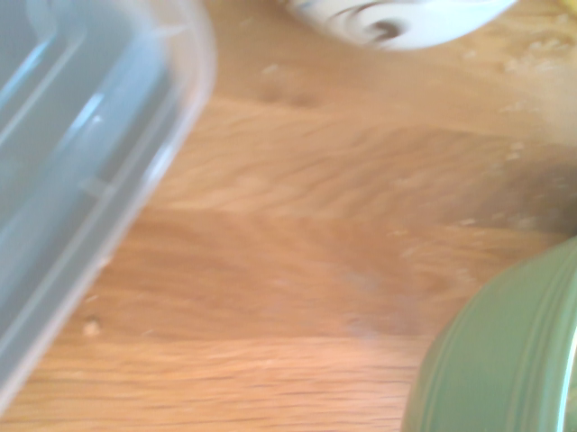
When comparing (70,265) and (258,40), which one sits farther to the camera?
(258,40)

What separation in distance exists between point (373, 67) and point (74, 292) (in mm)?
176

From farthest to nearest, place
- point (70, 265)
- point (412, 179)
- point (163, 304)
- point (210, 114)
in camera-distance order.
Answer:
point (412, 179)
point (210, 114)
point (163, 304)
point (70, 265)

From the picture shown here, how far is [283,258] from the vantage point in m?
0.214

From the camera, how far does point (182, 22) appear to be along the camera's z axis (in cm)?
16.8

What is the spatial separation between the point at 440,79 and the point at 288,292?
0.136 metres

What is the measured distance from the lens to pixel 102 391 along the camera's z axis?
0.177 m

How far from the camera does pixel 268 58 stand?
0.236 meters

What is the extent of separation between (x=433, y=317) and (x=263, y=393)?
0.081 m

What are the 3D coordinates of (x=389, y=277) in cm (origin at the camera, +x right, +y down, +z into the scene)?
(4.2, 2.8, 23.0)

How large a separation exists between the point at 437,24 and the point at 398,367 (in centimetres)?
13.3

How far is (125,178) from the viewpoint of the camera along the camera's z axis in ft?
0.480

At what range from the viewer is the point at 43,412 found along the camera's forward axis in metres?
0.169

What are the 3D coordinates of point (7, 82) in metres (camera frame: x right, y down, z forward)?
(-0.080, -0.037, 0.157)

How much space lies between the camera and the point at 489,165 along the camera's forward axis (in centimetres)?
26.8

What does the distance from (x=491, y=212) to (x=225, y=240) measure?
132 millimetres

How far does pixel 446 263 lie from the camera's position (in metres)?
0.243

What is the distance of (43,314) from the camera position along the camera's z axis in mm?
131

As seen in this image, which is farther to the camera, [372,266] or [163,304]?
[372,266]

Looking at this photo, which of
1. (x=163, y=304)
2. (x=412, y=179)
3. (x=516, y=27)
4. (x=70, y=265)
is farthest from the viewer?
(x=516, y=27)

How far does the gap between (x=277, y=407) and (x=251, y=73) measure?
13.4 cm

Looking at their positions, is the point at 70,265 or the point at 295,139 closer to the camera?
the point at 70,265

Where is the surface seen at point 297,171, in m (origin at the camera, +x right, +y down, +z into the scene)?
(0.003, -0.017, 0.227)
